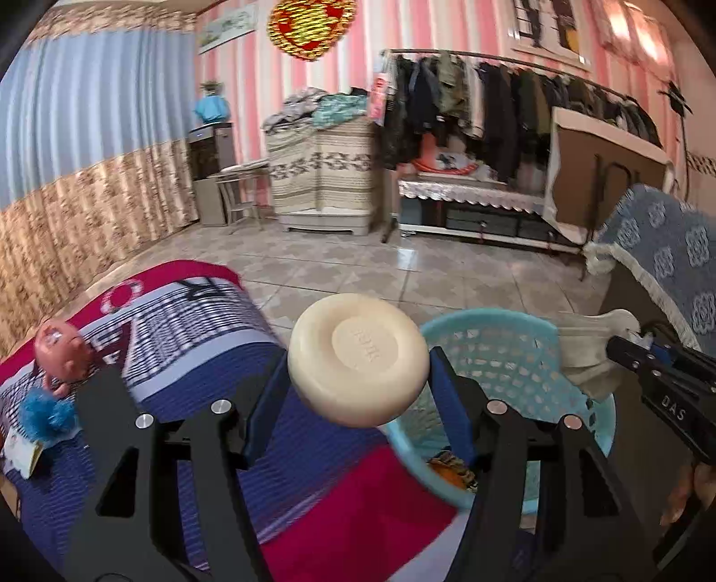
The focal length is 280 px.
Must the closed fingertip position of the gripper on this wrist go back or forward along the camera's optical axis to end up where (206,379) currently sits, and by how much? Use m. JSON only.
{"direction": "forward", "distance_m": 0.095}

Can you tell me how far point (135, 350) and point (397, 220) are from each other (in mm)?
2004

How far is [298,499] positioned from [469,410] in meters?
0.144

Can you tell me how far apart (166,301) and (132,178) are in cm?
245.8

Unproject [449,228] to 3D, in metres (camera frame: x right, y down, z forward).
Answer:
(0.638, -0.389, 1.815)

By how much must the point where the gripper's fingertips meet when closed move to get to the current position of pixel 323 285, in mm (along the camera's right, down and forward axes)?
(-170, -32, 1255)

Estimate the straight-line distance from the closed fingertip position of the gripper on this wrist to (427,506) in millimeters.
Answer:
121

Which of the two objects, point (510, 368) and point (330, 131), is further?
point (330, 131)

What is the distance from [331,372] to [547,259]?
2.016 meters

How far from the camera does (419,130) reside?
1.549m

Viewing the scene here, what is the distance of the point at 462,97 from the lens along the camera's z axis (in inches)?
49.95

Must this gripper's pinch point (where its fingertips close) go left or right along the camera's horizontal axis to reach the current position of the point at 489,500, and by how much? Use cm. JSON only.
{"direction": "right", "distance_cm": 2.8}

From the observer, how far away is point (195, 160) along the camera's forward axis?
222.5cm

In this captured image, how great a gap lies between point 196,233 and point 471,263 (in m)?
2.421

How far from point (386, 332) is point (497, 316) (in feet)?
0.846

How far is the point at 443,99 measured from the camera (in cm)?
134.2

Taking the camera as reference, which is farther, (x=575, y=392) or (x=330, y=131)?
(x=330, y=131)

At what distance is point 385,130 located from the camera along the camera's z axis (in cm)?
150.8

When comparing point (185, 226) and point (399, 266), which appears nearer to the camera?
point (399, 266)

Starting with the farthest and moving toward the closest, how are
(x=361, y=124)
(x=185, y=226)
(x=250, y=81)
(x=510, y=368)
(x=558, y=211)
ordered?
(x=185, y=226)
(x=250, y=81)
(x=361, y=124)
(x=558, y=211)
(x=510, y=368)

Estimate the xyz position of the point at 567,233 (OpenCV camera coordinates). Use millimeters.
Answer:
(1304, -319, 1333)

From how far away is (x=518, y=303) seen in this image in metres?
1.181

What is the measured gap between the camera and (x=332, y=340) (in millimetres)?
107

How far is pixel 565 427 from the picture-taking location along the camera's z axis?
54mm

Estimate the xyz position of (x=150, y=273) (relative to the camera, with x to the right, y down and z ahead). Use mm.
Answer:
(-358, -21, 380)

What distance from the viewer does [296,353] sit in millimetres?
101

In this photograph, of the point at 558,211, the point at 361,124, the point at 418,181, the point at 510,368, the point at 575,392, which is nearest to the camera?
the point at 575,392
